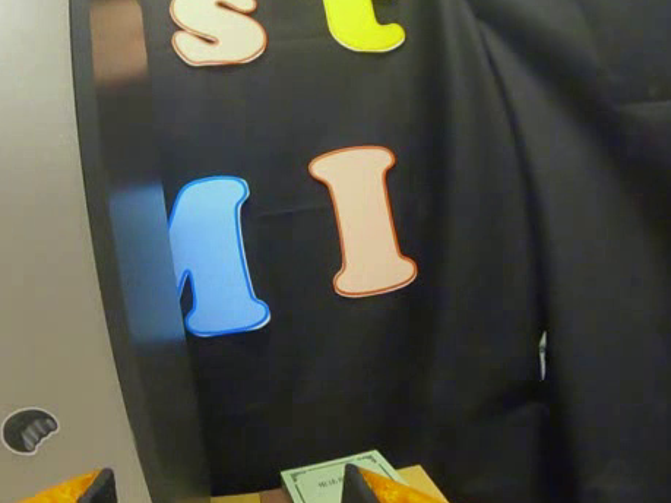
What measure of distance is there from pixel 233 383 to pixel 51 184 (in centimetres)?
58.7

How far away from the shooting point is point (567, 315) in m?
0.742

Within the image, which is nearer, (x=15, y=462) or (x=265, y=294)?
(x=15, y=462)

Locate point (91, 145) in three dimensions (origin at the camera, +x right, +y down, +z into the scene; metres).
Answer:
(-0.160, -0.086, 0.276)

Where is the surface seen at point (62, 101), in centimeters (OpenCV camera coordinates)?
(-18.0, -12.3, 26.4)

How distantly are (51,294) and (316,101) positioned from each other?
0.692 meters

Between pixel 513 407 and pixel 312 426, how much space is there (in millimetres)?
396

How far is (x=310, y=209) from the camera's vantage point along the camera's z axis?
81.9 cm

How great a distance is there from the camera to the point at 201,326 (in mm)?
745

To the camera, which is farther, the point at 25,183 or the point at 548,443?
the point at 548,443

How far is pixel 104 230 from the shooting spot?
0.933 feet

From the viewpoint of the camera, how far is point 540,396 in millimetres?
812

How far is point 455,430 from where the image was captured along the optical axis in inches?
32.71

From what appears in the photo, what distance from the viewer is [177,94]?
0.757m

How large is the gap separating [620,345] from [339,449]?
549 millimetres

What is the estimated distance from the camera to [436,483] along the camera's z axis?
0.821m

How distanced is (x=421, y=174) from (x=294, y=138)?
25.3 centimetres

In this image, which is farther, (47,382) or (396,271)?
(396,271)

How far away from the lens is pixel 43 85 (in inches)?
10.08

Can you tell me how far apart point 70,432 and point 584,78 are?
897 mm

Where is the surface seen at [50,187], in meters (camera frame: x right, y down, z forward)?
(-0.185, -0.052, 0.264)
